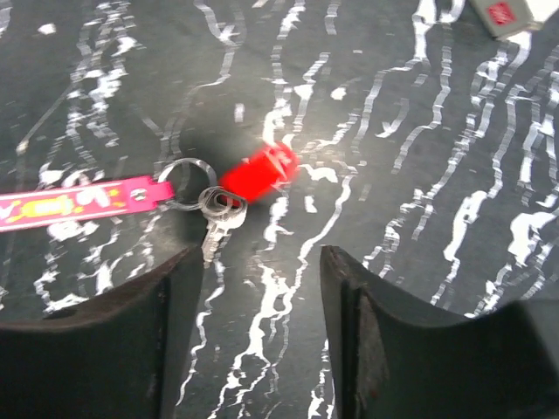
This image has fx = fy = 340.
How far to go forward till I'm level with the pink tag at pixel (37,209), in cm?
3.7 cm
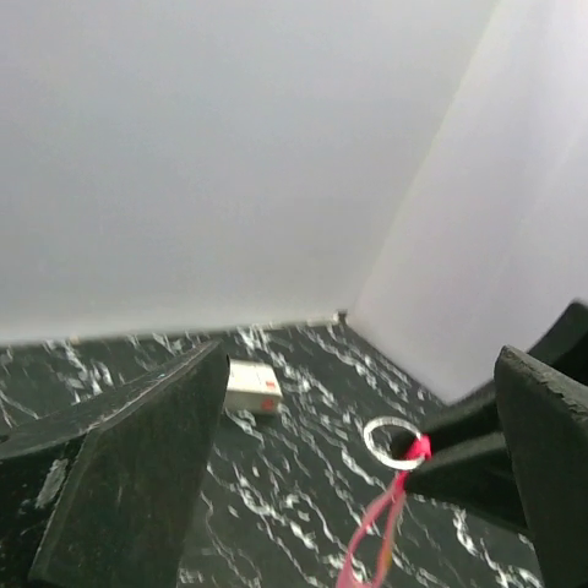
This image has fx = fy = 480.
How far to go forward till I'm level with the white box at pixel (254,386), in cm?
20.3 cm
